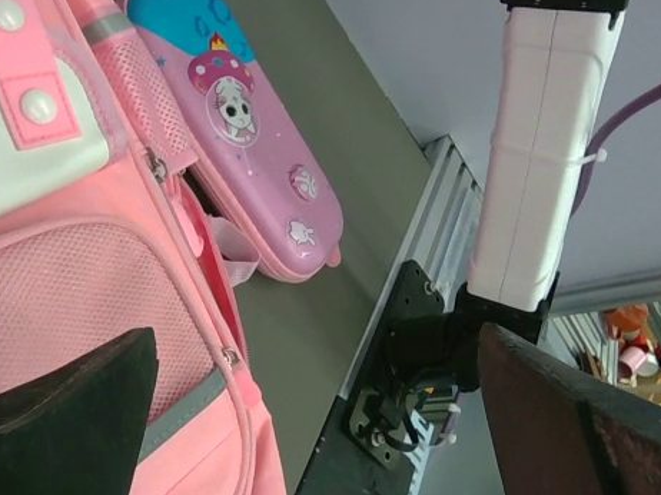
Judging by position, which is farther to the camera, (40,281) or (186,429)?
(186,429)

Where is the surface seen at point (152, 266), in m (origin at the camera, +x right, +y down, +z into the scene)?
(-0.073, 0.008, 0.226)

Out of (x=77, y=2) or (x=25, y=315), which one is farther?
(x=77, y=2)

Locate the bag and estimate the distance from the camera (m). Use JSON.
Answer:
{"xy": [19, 283], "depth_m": 0.187}

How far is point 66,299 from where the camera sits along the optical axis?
0.656ft

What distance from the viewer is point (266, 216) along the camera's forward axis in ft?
1.24

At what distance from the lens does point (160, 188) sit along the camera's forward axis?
0.27m

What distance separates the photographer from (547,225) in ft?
1.18

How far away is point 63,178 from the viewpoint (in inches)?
8.39

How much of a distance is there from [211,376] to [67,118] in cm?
11.8

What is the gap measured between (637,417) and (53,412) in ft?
0.30

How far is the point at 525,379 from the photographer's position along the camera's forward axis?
0.11 meters

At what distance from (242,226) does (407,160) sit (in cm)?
29.7

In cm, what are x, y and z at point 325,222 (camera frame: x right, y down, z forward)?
(-0.4, -1.8, 42.2)

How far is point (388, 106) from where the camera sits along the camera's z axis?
618 mm

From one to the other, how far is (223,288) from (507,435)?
0.23 m

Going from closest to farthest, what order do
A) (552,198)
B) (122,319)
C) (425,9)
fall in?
(122,319) → (552,198) → (425,9)

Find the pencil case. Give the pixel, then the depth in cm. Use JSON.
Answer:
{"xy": [239, 139], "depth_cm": 37.3}

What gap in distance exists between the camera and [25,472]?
0.08 metres
